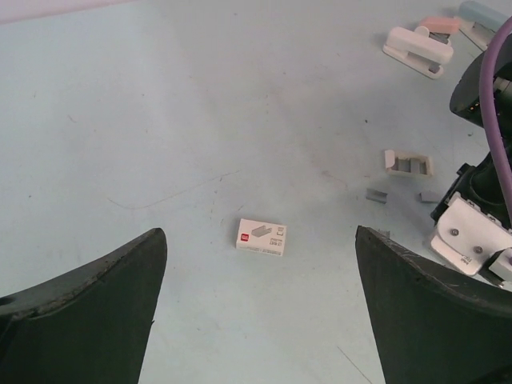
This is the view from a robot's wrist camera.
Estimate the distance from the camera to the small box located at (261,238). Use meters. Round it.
0.39
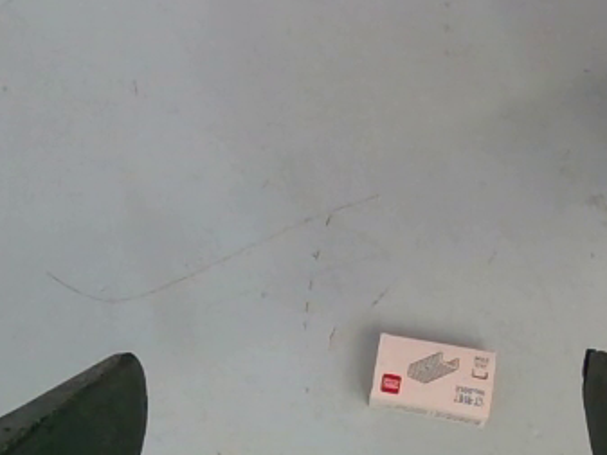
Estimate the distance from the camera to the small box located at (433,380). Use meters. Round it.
0.35
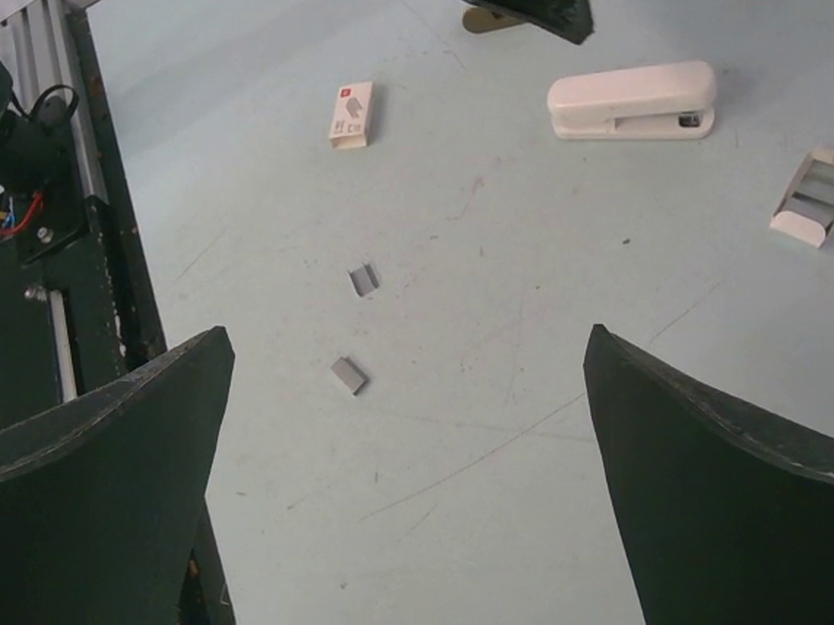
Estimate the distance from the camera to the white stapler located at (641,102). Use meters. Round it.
0.40
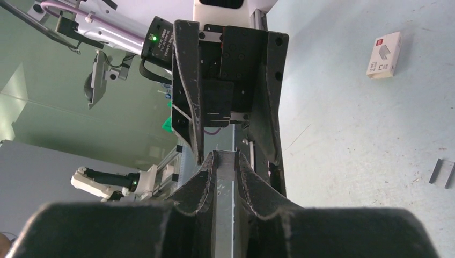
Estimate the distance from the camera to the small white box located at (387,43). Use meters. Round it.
0.30
